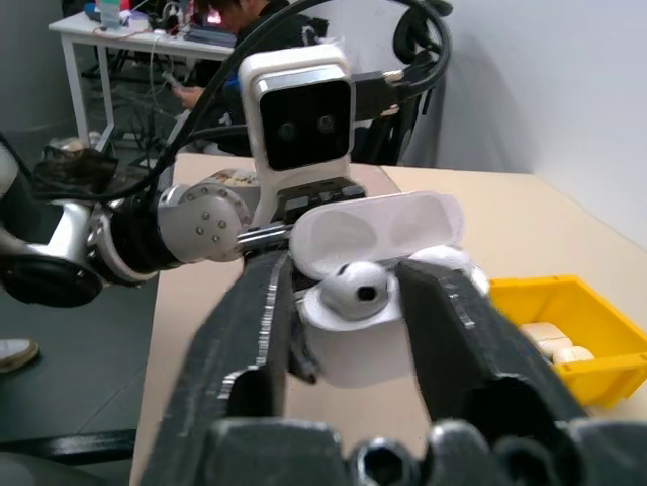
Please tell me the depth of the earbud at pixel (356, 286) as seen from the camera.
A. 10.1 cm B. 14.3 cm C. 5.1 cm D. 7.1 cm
A.
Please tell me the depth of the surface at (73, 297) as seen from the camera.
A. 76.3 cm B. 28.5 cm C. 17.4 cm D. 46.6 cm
B.
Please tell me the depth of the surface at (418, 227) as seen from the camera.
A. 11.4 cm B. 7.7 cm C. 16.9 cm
A.
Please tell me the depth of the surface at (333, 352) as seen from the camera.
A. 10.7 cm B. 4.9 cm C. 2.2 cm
A.
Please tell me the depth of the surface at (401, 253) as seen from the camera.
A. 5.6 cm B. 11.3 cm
B.
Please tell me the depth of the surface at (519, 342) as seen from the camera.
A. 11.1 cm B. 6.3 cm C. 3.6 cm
B.
